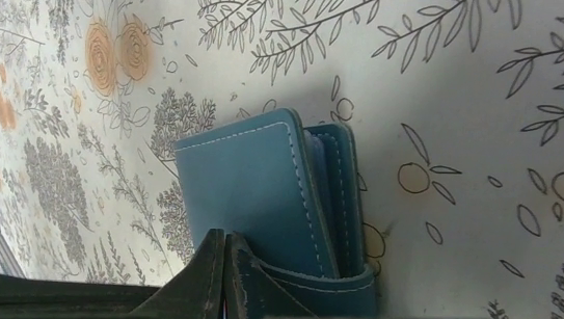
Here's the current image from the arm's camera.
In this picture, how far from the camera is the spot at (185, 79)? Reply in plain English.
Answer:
From the viewpoint of this photo, the spot at (185, 79) is 18.0 centimetres away.
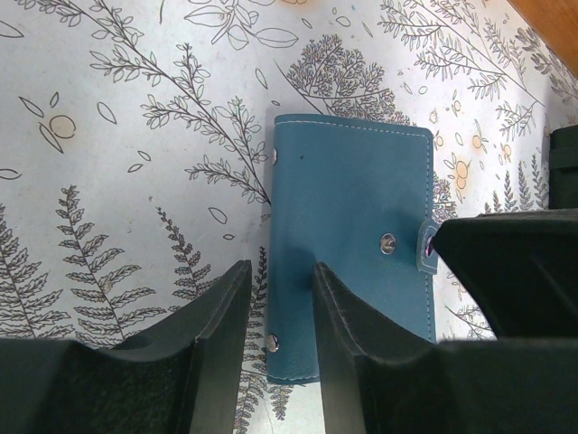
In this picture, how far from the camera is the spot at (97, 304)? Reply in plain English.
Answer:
From the viewpoint of this photo, the spot at (97, 304) is 12.5 centimetres away.
